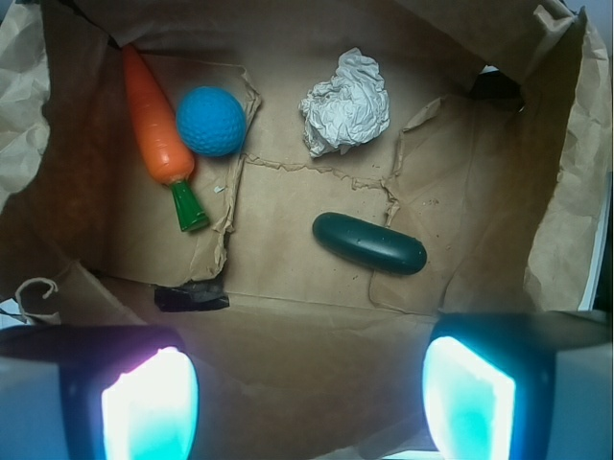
> What depth does the camera see the surface at (62, 159) at, in centimetres?
~18 cm.
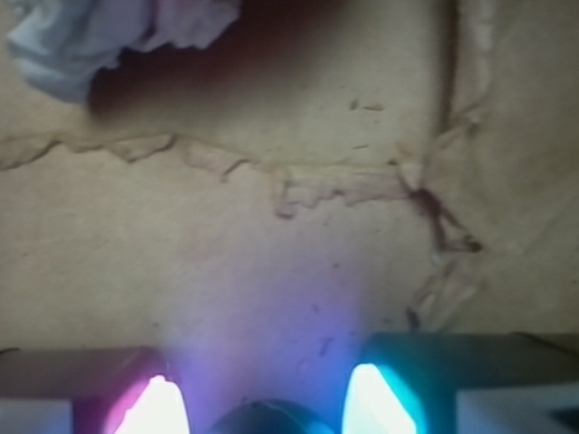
> What depth does the camera see the surface at (270, 153) at, in centimetres?
~6 cm.
